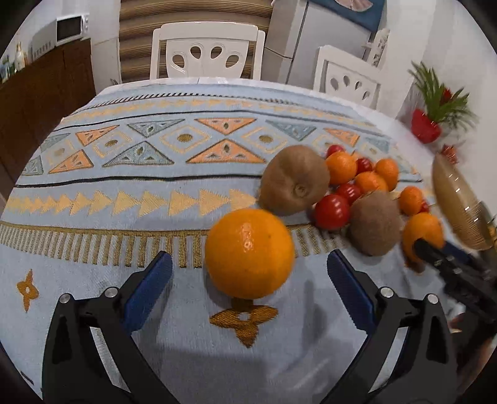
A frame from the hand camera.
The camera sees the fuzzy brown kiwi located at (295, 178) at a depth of 13.9 cm.
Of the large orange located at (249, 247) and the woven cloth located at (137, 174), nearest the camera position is the large orange.
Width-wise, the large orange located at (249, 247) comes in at 5.0 cm.
